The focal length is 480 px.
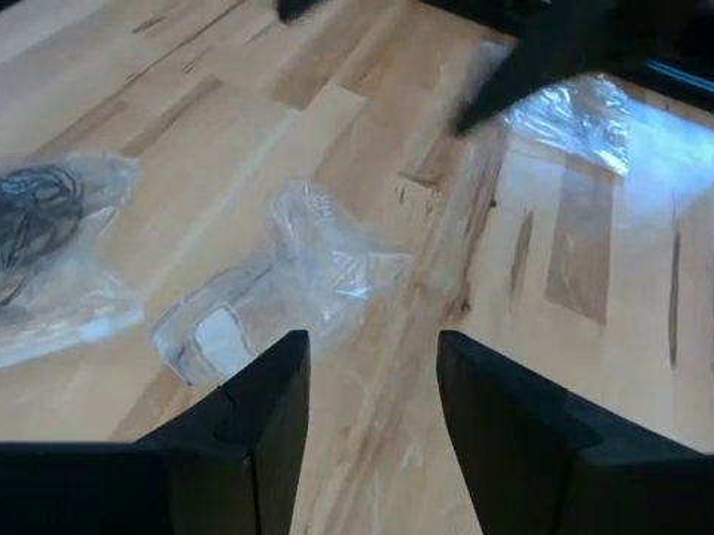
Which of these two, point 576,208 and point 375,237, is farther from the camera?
point 576,208

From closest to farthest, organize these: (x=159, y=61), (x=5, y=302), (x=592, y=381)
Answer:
1. (x=5, y=302)
2. (x=592, y=381)
3. (x=159, y=61)

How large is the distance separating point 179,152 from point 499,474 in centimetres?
32.7

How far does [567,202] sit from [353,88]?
207mm

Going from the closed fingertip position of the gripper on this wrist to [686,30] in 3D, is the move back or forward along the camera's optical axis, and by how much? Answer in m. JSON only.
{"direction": "forward", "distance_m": 0.059}

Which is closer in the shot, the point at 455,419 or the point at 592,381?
the point at 455,419

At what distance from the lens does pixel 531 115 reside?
0.469 metres

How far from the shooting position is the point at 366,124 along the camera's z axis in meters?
0.406

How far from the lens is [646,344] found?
0.334 meters

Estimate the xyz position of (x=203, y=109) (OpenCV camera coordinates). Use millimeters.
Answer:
(-122, -125, 371)

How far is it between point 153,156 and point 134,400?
17.8 centimetres

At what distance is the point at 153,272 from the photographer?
276mm

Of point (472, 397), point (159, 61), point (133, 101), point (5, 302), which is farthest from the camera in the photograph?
point (159, 61)

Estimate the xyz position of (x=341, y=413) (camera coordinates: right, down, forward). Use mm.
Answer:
(-9, 78, 255)

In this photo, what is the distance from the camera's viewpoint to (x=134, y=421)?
0.226m

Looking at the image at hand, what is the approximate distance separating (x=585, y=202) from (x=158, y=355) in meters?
0.349

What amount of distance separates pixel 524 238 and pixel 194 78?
11.55 inches

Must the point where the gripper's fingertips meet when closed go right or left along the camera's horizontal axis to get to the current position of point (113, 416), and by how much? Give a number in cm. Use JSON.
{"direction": "left", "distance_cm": 12.0}

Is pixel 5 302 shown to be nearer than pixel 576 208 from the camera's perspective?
Yes

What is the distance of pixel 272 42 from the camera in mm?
449

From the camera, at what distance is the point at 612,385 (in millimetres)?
307

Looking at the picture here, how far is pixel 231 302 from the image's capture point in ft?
0.909

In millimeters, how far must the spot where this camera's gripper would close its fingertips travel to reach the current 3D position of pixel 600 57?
136

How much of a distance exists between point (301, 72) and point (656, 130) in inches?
14.24

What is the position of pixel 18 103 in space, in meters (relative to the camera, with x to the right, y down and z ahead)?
(-0.246, -0.120, 0.330)

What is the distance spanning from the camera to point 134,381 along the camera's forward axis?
0.777ft

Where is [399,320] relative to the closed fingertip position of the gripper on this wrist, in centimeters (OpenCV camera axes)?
(2.4, 1.2, 18.9)
